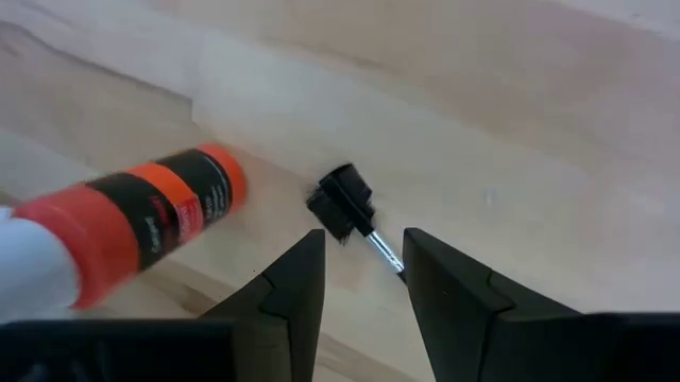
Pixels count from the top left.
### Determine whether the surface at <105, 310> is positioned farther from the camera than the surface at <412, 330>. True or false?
true

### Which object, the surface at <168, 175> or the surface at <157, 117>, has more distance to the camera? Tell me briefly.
The surface at <157, 117>, I'd say.

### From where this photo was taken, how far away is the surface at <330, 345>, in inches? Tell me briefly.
Looks like 6.9 in.

